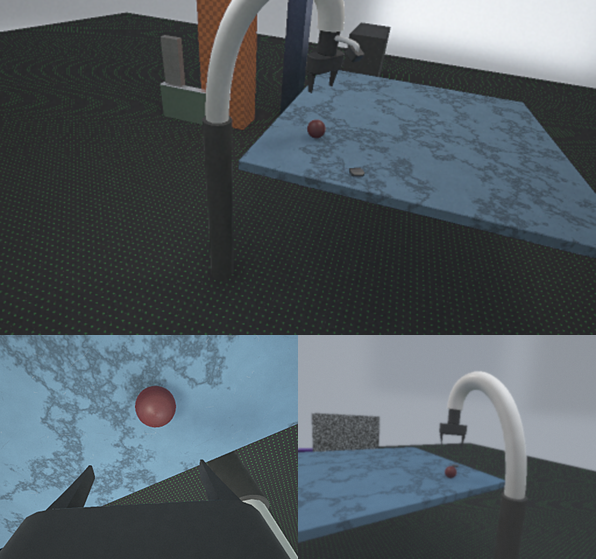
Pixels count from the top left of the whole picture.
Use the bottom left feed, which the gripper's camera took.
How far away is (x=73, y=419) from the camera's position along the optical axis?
0.948 feet

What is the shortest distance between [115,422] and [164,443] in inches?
3.59

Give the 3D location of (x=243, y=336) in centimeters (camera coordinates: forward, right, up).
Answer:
(21.5, 12.1, 14.1)

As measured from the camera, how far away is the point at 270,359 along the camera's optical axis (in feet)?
0.745

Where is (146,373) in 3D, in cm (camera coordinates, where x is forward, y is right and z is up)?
(24.5, -0.4, 10.3)

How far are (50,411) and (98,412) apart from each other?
75mm

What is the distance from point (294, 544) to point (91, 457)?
7.407 feet

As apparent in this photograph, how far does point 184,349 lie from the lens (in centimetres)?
22.6

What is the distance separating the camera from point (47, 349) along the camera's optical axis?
234 mm

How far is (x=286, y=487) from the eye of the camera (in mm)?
1257

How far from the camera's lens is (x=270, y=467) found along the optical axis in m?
1.161

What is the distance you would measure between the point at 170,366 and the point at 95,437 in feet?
0.553

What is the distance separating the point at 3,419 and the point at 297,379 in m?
0.455

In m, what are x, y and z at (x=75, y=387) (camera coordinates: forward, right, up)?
(0.260, -0.107, 0.088)

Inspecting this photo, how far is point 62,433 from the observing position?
0.303m

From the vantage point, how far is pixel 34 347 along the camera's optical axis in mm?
234

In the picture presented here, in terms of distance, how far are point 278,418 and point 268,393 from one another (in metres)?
0.052

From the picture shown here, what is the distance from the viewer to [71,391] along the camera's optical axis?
26.3cm
